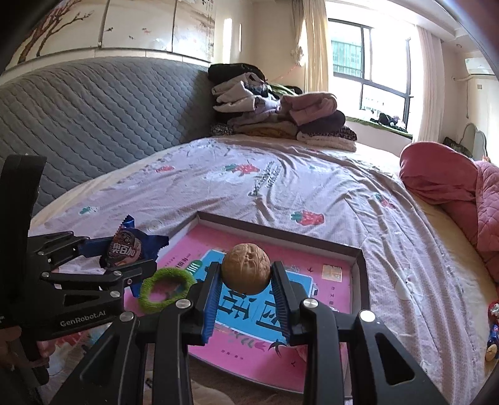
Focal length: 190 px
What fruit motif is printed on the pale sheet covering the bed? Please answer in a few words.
Red strawberries
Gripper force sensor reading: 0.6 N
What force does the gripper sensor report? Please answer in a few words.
0.6 N
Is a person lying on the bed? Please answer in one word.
No
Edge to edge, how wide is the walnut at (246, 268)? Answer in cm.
Something like 3.0cm.
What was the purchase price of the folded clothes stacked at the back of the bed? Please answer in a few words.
Cannot be determined from the photo
